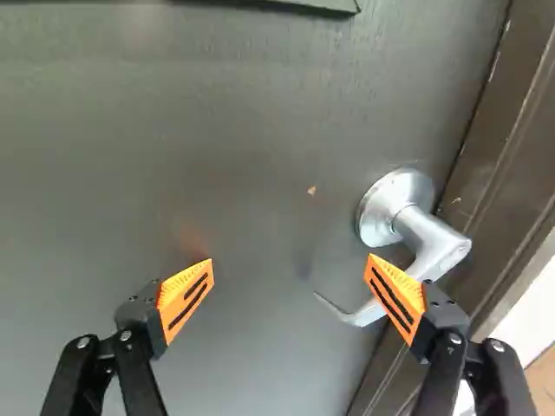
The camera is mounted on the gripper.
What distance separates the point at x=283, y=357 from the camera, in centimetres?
28 centimetres
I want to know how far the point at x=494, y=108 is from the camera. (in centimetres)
17 centimetres
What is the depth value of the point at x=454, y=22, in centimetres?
15 centimetres
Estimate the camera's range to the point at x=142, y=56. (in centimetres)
11 centimetres
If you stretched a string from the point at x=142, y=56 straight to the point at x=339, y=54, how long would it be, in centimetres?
12 centimetres
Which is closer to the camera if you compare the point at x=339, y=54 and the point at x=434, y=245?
The point at x=339, y=54
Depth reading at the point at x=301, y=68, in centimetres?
13 centimetres
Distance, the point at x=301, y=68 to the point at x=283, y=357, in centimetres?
33 centimetres
